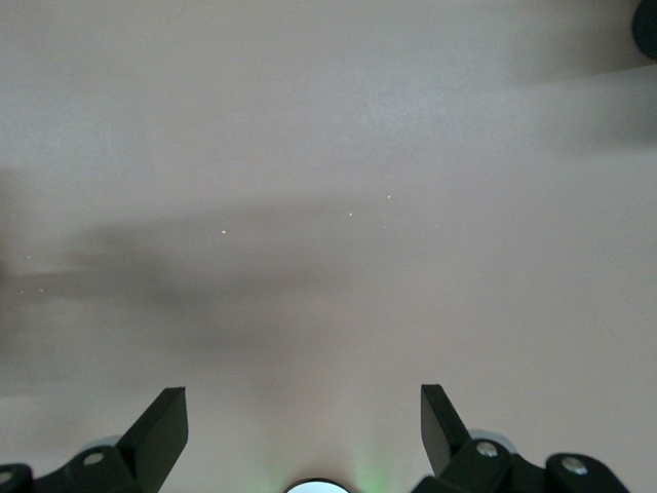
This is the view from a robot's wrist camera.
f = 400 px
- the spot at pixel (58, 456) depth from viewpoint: 70.6 cm.
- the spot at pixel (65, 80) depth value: 54.4 cm.
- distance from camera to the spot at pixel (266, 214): 57.9 cm.
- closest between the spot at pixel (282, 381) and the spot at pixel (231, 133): The spot at pixel (231, 133).
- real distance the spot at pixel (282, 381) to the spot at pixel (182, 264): 24.7 cm.
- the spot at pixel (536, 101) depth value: 52.3 cm.
